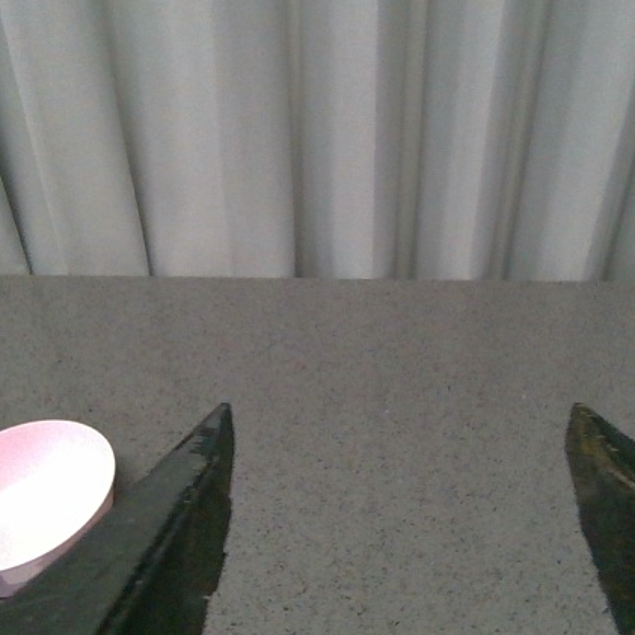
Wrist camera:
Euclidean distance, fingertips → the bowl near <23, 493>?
43.3 cm
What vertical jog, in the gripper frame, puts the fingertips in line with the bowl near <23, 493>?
28.2 cm down
